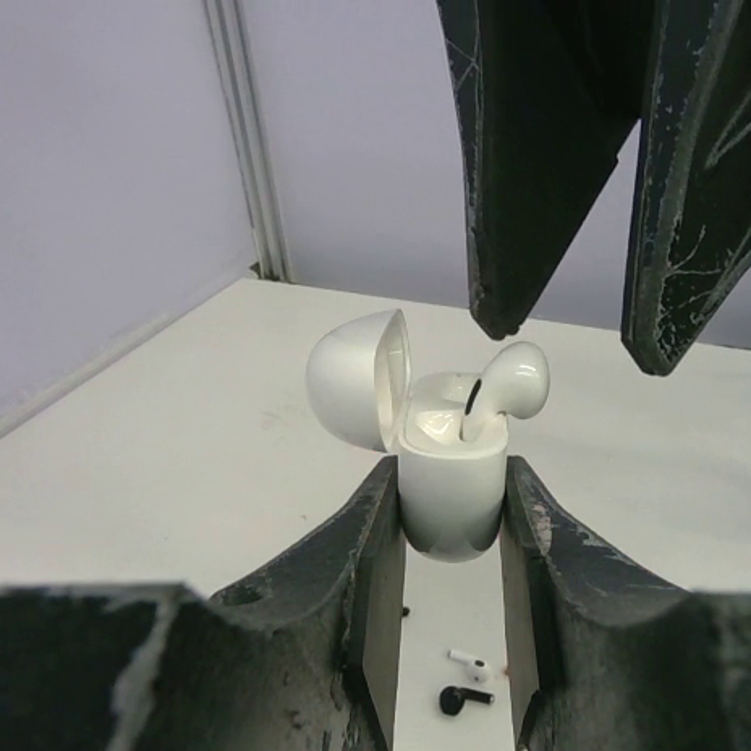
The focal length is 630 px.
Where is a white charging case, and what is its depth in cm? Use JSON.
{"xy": [364, 400], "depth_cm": 10.8}
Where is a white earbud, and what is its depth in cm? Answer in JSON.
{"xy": [512, 387], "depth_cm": 12.1}
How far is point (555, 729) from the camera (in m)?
0.067
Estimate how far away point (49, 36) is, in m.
0.590
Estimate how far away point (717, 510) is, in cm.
50.9
